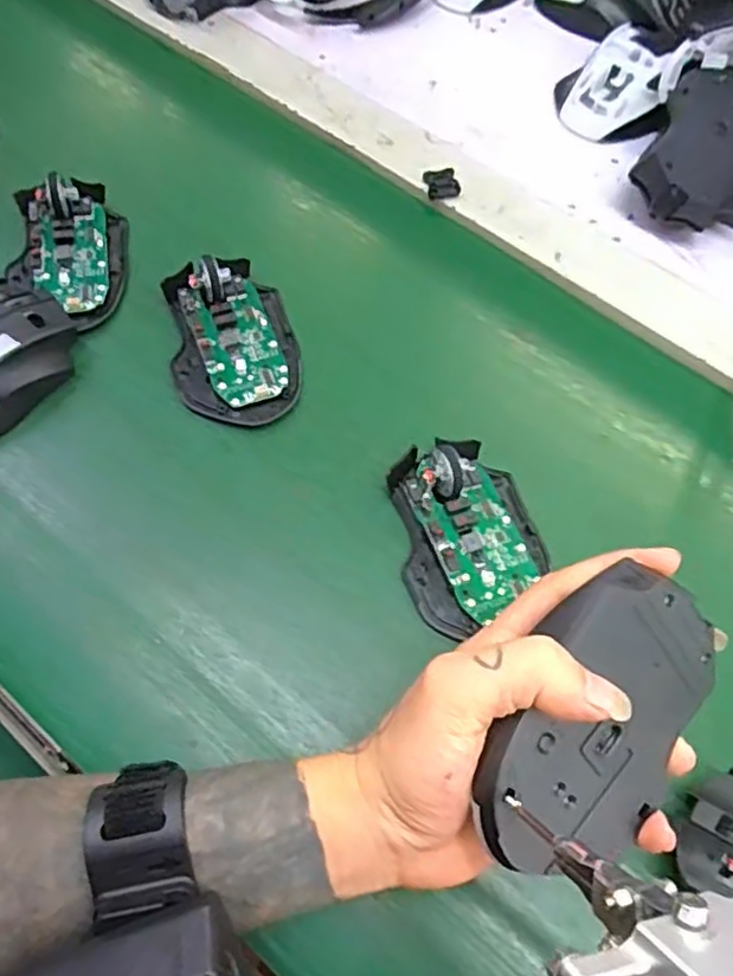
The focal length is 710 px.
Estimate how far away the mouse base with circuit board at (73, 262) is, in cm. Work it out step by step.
Endpoints: (78, 179), (78, 331)
Actual size ≈ 9.4 cm
Apparent size = 331 − 179 = 152 px
Depth = focal length × actual size / apparent size = 710 × 9.4 / 152 = 43.9 cm
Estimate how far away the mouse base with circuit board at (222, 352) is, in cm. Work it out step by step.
Endpoints: (240, 258), (240, 427)
Actual size ≈ 10.0 cm
Apparent size = 427 − 258 = 169 px
Depth = focal length × actual size / apparent size = 710 × 10.0 / 169 = 42.0 cm
